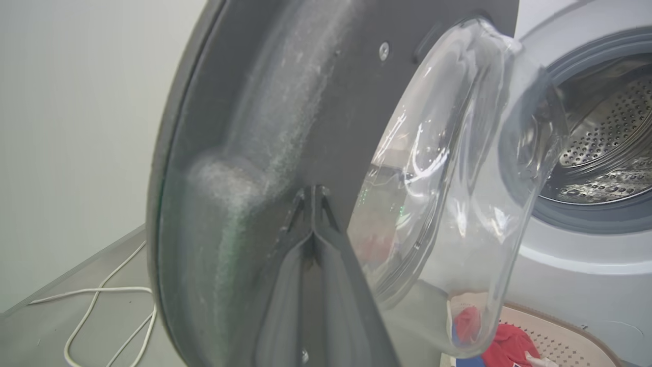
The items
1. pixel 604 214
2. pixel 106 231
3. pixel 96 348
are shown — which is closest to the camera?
pixel 604 214

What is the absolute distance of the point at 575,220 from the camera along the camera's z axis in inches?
17.60

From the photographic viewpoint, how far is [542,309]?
0.534 meters

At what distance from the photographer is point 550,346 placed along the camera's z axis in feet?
1.596

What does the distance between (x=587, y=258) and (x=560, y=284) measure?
0.244 feet

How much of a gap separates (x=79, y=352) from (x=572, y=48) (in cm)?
108.1

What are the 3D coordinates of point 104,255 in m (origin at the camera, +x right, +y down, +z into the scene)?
(-0.606, 0.218, 0.672)

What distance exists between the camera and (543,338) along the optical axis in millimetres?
490

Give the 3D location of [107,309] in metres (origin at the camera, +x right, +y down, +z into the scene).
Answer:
(-0.537, 0.330, 0.597)

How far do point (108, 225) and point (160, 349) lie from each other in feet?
1.143

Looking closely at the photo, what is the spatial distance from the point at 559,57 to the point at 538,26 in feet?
0.193

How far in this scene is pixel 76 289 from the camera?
24.72 inches

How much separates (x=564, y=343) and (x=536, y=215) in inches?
10.63

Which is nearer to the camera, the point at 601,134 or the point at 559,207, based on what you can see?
the point at 559,207

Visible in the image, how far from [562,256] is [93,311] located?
106.6 centimetres

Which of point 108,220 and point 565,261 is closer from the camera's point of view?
point 565,261

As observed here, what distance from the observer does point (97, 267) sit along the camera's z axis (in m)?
0.665

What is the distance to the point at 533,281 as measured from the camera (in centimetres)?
51.3

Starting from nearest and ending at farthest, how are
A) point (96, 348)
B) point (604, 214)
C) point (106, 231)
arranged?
point (604, 214), point (96, 348), point (106, 231)

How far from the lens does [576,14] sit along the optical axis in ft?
1.077

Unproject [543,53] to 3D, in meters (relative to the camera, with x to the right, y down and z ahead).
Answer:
(0.336, -0.189, 0.368)

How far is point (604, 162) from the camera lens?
2.190ft
